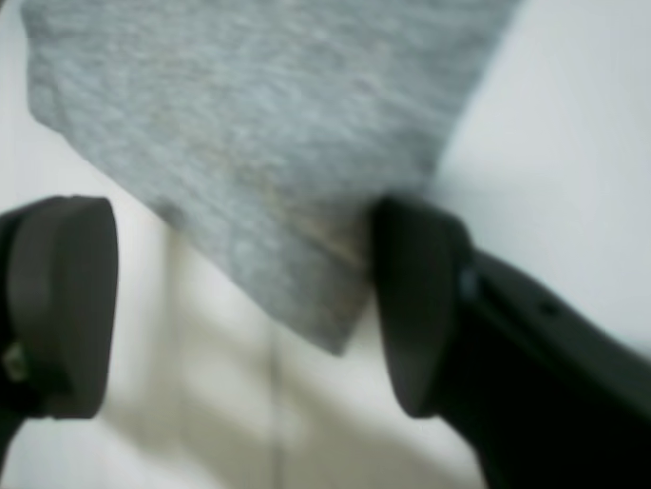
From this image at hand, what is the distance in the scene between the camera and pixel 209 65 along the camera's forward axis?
5.98 inches

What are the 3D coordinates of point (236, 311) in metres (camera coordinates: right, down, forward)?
(-0.027, 0.020, 0.156)

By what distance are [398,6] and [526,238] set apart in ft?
0.19

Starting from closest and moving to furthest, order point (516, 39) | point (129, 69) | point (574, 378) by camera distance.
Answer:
1. point (574, 378)
2. point (516, 39)
3. point (129, 69)

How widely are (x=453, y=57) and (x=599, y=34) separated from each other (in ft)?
0.09

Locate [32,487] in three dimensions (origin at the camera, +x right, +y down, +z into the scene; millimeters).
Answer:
(-138, 115, 224)

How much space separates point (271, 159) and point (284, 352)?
0.05 metres

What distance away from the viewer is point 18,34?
0.22 metres

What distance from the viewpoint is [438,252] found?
0.273 feet

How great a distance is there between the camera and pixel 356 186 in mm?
130

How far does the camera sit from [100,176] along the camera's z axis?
0.19 metres

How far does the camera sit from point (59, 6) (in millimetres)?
187

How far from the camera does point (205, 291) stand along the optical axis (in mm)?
161

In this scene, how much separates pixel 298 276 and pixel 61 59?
5.20 inches

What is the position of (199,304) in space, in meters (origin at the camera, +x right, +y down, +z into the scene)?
(-0.041, 0.020, 0.163)

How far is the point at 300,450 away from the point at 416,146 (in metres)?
0.09

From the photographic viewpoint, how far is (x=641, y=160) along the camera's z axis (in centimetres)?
10.6

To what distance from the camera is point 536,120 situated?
11.4cm

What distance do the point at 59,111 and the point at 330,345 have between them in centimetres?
14.0

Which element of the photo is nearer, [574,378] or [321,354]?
[574,378]

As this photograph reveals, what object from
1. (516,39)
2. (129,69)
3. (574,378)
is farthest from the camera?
(129,69)

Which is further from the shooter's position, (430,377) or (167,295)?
(167,295)
